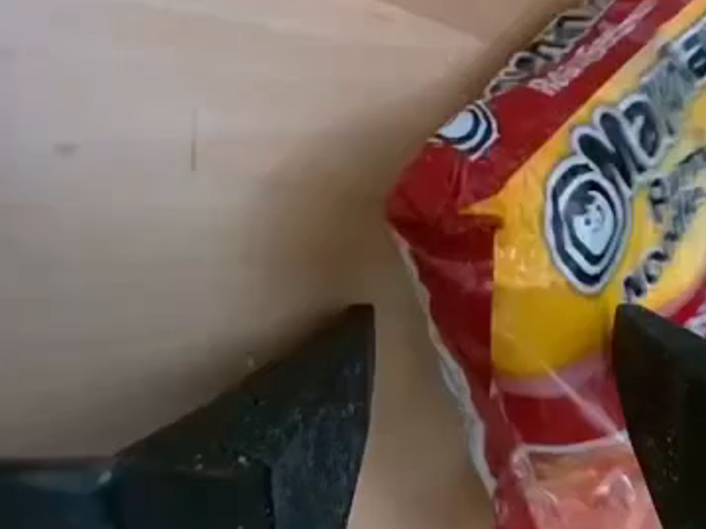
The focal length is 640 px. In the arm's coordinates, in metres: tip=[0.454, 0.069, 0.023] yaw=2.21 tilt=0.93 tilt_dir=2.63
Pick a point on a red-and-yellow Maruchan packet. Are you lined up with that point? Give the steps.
Red-and-yellow Maruchan packet: pixel (573, 207)
Spot straight below the gripper: (491, 328)
Error right in the picture: about 0.018 m
Error up in the picture: about 0.021 m
Picture right, in the arm's axes = (cos(yaw), sin(yaw)) = (cos(2.21), sin(2.21)) = (-0.597, 0.803)
Picture up, in the arm's axes = (-sin(yaw), cos(yaw)) = (-0.803, -0.597)
Move = error right * picture right + error up * picture up = 0.018 * (-0.597, 0.803) + 0.021 * (-0.803, -0.597) = (-0.028, 0.002) m
Goal = tip + move = (0.454, 0.069) + (-0.028, 0.002) = (0.426, 0.071) m
Length of the move = sqrt((-0.028)^2 + 0.002^2) = 0.028 m
Lined up (within 0.02 m)? 0.028 >= 0.02, so no
